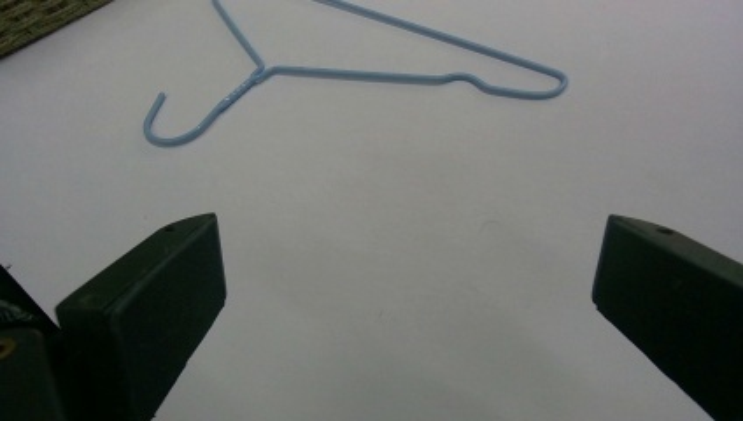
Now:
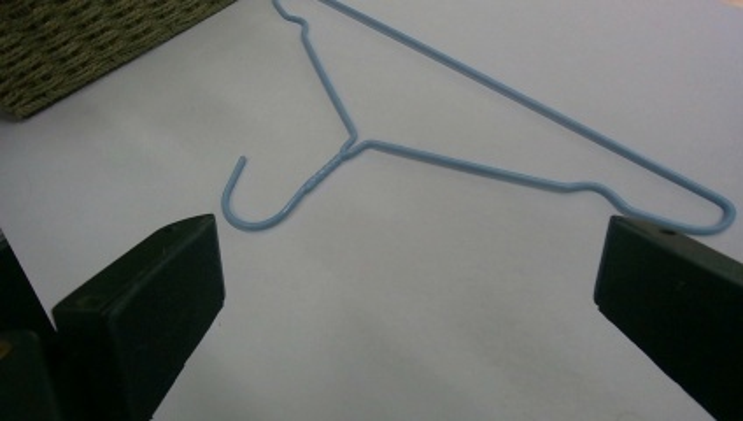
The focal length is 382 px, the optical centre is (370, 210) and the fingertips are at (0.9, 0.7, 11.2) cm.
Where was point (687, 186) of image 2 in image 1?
[531, 67]
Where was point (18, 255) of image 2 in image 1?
out of view
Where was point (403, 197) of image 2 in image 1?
[306, 104]
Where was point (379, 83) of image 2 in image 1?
[282, 26]
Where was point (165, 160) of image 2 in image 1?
[89, 105]
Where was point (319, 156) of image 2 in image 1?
[231, 85]
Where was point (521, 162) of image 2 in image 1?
[403, 67]
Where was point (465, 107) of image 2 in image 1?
[355, 35]
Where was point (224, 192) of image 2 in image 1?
[146, 121]
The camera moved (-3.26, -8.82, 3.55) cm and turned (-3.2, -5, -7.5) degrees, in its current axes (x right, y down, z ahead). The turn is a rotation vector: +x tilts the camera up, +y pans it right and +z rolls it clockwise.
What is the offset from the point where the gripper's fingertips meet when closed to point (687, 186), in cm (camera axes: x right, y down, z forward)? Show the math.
Same point in image 1: (531, 67)
Lens distortion: small
Without the rotation = (531, 67) rotated by (3.2, 5, 7.5) degrees = (596, 61)
Shift in y = 61 - 186 = -125 px
Pixels from centre = 61 - 210 = -149 px
Depth = (focal length · move down - pixels from centre · move ahead) / shift = (382 · (-8.82) - (-149) · 3.55) / (-125) = (-3369.24 - (-528.95)) / (-125) = -2840.29 / (-125) = 22.7 cm
Right of the camera ≈ 19.0 cm
Down from the camera ≈ -1.4 cm
Offset = (right, down, depth) - fingertips = (19.0, -1.4, 22.7) - (0.9, 0.7, 11.2) = (18.1, -2.1, 11.5) cm
Between the fingers? no
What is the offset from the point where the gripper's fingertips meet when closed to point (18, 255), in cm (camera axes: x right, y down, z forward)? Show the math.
Same point in image 1: out of view, so can't triangulate
Depth ≈ 23.8 cm
Right of the camera ≈ -22.2 cm
Down from the camera ≈ 2.8 cm
Offset = (right, down, depth) - fingertips = (-22.2, 2.8, 23.8) - (0.9, 0.7, 11.2) = (-23.1, 2.1, 12.6) cm
Between the fingers? no
